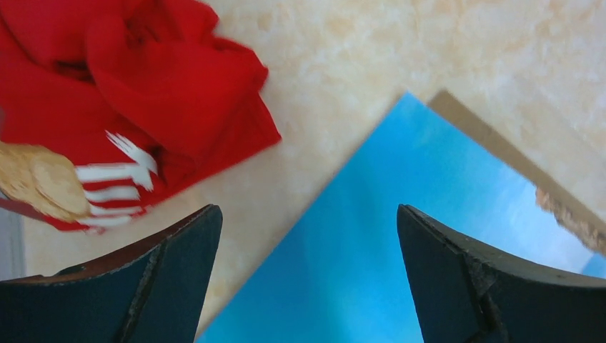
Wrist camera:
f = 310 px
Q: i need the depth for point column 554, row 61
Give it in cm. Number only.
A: 27.6
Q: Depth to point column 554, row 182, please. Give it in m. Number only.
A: 0.256
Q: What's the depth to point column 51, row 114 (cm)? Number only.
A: 19.3
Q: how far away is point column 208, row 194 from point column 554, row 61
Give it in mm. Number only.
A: 334
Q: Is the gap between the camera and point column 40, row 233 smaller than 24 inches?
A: yep
